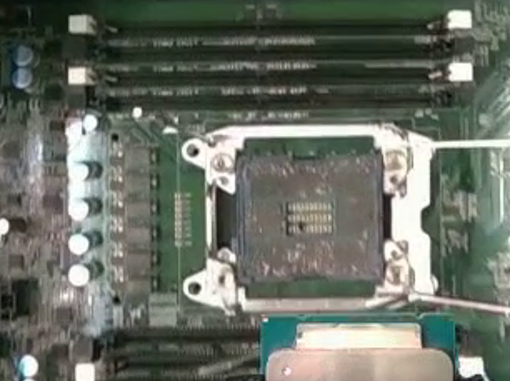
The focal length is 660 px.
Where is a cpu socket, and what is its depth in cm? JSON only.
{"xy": [315, 208], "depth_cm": 26.8}
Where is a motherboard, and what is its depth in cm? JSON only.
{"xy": [179, 172], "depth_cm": 27.0}
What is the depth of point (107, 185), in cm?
26.9
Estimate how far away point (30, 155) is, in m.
0.269
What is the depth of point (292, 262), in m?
0.267
